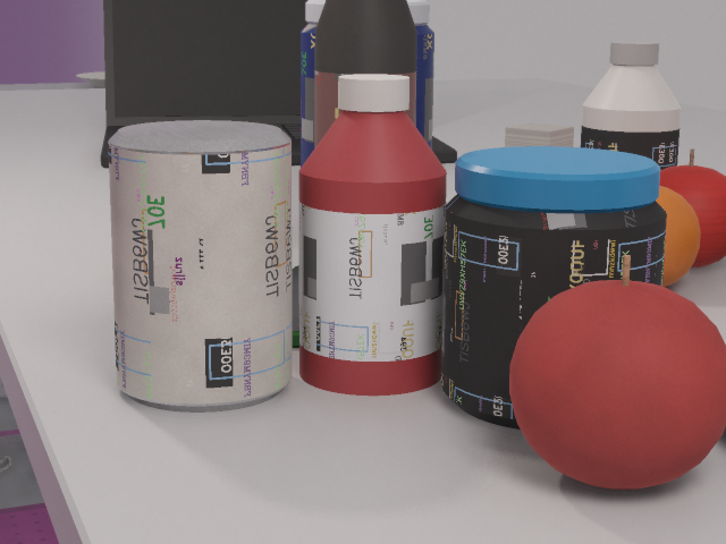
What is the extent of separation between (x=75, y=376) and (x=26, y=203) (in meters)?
0.44

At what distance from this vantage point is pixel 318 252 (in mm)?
549

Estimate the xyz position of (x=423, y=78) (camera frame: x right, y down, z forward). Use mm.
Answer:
(38, -123, 837)

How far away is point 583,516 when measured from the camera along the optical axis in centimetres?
43.5

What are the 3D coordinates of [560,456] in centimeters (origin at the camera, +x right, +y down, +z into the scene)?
(6.6, 6.2, 44.0)

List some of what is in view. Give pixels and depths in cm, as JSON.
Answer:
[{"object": "jar", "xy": [534, 252], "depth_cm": 49.1}, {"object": "bottle", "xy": [371, 247], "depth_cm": 53.9}, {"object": "can", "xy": [202, 263], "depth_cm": 51.3}]

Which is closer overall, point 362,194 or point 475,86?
point 362,194

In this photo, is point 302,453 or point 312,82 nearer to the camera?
point 302,453

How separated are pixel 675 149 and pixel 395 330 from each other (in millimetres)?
347

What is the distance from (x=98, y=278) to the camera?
0.75 m

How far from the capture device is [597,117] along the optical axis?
820 mm

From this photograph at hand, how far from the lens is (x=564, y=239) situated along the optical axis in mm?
488

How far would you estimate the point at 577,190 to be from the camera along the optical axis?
488 mm

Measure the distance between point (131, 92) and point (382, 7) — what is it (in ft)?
2.16

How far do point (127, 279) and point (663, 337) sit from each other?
216 mm

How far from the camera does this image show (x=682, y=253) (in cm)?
71.2

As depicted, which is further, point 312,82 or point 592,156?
point 312,82

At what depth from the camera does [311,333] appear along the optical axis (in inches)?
22.08
